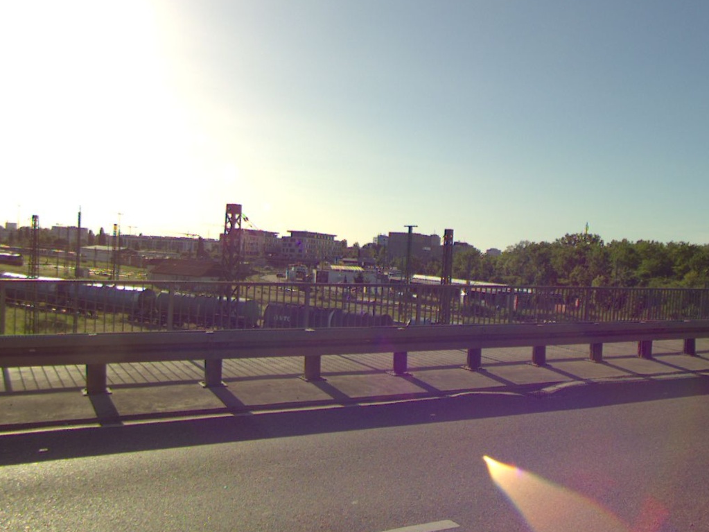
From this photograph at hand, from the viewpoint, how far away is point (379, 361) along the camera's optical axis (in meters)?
9.67

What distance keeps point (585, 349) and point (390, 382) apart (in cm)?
442

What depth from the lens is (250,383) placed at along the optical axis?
26.2ft

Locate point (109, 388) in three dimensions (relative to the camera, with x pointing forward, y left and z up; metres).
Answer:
(7.42, 2.70, -1.30)

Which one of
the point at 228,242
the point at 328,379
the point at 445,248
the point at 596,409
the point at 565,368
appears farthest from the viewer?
the point at 445,248

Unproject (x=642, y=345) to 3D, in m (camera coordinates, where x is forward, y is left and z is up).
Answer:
(12.14, -5.05, -1.34)

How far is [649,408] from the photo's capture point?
7657 millimetres

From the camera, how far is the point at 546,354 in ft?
36.2

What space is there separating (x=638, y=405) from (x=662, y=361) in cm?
384

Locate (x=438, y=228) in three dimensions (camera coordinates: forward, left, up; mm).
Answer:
(36647, -4457, 1920)

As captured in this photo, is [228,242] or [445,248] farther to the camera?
[445,248]

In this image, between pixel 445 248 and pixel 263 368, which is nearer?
pixel 263 368

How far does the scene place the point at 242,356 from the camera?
953cm

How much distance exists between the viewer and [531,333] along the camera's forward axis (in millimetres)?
10277

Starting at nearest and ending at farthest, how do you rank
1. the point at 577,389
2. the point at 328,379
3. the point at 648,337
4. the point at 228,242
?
the point at 328,379
the point at 577,389
the point at 648,337
the point at 228,242

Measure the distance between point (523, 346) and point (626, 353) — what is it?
173cm

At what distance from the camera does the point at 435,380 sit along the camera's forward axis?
8.81m

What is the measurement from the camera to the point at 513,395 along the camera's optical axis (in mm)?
8504

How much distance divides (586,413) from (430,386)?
1.99 metres

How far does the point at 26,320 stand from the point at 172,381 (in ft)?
10.8

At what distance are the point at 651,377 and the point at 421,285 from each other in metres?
4.40

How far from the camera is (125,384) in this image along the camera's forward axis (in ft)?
24.9
